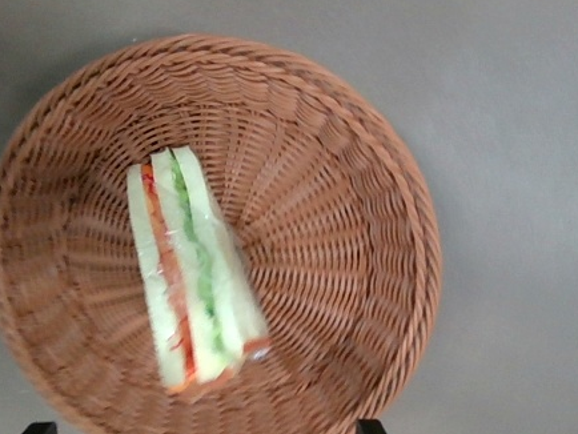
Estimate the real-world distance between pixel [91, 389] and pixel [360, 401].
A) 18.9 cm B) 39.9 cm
A
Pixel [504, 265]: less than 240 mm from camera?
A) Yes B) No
B
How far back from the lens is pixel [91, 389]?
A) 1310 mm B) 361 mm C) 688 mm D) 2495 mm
B
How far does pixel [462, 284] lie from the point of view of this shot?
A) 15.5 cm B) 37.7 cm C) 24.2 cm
B
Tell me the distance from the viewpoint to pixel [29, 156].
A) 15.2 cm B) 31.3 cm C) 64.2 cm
B
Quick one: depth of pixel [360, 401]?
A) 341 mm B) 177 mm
A
